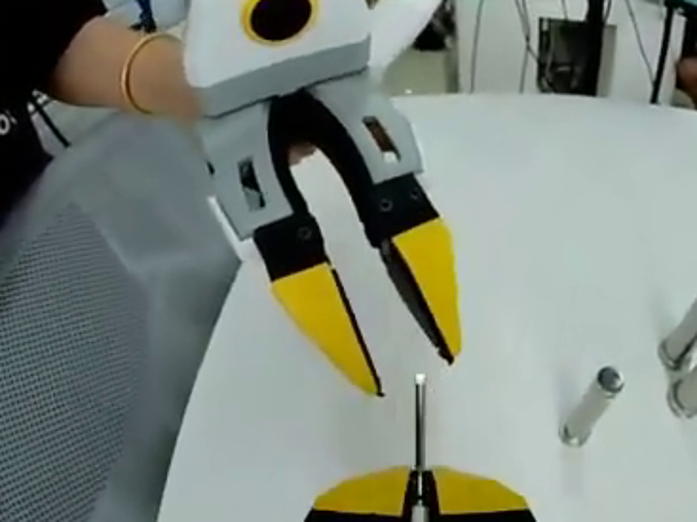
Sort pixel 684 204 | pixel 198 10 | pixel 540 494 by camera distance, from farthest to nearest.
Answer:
1. pixel 684 204
2. pixel 540 494
3. pixel 198 10

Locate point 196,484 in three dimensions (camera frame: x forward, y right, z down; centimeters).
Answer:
(20.4, -9.6, 13.1)

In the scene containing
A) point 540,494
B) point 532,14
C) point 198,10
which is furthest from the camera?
point 532,14

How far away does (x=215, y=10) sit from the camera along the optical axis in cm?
11.6

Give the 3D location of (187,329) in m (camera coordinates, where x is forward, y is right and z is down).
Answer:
(0.334, -0.144, 0.058)

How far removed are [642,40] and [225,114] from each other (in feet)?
6.998

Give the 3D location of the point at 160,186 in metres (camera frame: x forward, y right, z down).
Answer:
(0.332, -0.170, -0.068)

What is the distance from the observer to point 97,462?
0.776 ft

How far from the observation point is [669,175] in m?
0.321

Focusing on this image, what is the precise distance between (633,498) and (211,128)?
272 mm

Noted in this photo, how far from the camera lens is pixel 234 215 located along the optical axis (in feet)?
0.472

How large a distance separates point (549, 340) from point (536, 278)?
0.055 m

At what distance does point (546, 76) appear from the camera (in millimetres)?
1989

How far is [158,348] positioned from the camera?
1.017ft

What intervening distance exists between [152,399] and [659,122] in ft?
2.181

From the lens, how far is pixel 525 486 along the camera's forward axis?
0.168 metres

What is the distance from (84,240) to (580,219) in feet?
1.316

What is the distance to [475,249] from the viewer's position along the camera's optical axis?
296 mm

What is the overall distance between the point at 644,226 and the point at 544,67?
85.34 inches

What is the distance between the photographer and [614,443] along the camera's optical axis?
0.169m

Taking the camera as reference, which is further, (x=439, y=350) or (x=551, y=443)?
(x=551, y=443)

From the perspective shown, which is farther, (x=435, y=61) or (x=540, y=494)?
(x=435, y=61)
